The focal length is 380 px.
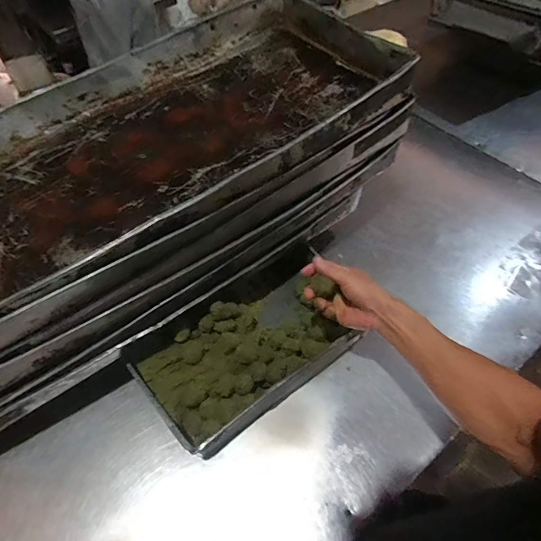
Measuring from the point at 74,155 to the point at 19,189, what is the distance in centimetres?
9.5

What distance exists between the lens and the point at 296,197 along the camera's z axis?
0.589 m

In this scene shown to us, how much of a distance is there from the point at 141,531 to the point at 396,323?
450mm

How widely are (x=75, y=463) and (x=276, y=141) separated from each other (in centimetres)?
57.3

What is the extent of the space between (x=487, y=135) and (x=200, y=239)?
2.862ft

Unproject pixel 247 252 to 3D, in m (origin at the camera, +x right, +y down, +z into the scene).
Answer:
(-0.036, -0.029, 0.611)

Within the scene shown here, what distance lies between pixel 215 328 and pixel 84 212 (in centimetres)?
26.3

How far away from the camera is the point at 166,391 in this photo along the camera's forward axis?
0.574m

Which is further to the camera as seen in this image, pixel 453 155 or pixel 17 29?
pixel 17 29

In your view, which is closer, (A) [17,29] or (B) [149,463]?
(B) [149,463]

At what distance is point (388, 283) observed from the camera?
749 mm

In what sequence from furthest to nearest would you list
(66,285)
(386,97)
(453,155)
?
(453,155)
(386,97)
(66,285)

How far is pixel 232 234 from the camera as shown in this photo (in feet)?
1.884

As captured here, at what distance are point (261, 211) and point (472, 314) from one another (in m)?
0.445

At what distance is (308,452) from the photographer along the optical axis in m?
0.569

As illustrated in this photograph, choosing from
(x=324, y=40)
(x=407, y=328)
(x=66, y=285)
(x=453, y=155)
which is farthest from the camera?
(x=453, y=155)

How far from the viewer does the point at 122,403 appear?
62.3cm

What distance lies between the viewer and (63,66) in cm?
224.8

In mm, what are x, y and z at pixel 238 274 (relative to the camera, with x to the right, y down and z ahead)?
(-52, 7, 622)

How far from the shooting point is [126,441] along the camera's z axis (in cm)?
59.7

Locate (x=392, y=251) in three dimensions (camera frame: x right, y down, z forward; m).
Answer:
(0.249, -0.039, 0.777)

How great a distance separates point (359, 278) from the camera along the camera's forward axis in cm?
52.5

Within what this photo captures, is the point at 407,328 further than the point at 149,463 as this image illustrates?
No
